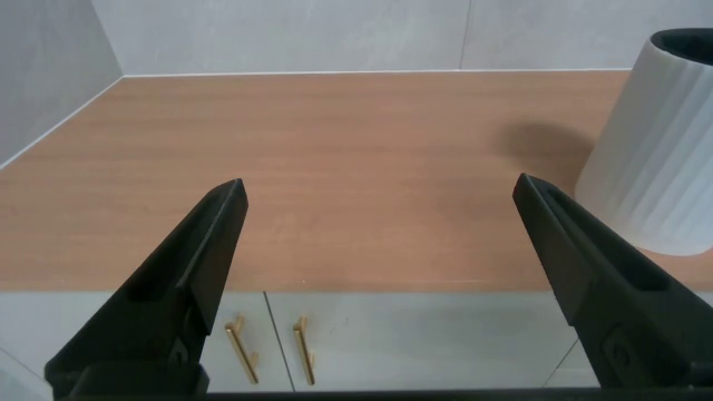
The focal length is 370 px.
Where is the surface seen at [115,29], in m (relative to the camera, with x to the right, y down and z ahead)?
(-0.517, -0.370, 0.752)

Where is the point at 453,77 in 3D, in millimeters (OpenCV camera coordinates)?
(221, -286, 816)

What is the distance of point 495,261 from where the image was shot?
383 millimetres

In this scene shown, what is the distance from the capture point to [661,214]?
370mm

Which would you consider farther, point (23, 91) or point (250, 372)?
point (23, 91)

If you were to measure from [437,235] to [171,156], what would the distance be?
0.41 m

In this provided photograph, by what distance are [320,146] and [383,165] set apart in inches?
4.38

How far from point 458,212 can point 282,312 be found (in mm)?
242

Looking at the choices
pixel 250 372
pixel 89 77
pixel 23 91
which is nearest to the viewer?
pixel 250 372

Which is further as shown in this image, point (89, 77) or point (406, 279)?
point (89, 77)

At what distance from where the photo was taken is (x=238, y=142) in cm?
57.9

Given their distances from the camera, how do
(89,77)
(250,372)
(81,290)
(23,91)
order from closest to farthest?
(81,290) → (250,372) → (23,91) → (89,77)

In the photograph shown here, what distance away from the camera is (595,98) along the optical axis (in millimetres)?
717

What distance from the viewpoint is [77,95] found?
0.69 m

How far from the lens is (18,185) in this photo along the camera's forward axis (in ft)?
1.59

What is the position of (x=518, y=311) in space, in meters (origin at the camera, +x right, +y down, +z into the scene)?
(0.189, 0.127, 0.416)

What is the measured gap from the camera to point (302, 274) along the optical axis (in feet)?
1.21

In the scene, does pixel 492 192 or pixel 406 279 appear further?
pixel 492 192

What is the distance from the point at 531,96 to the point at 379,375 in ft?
2.02

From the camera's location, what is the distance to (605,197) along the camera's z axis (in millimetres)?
412

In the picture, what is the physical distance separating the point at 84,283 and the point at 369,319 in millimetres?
303

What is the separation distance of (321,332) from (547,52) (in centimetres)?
78.7

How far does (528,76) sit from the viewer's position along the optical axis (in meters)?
0.82
